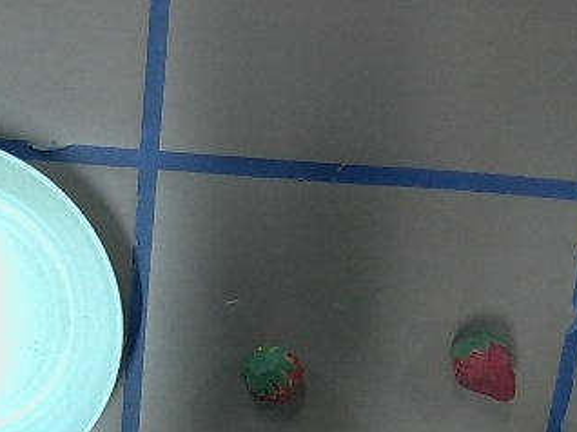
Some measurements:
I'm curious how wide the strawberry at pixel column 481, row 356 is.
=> Roughly 0.029 m.
